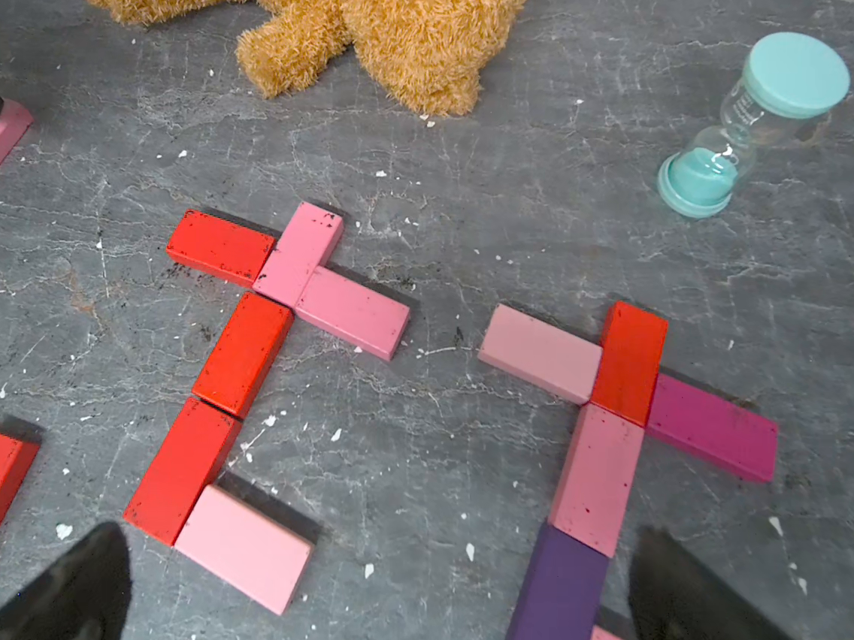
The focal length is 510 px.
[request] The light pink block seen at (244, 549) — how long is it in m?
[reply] approx. 0.059 metres
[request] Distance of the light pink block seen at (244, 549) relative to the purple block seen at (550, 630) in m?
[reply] approx. 0.143 metres
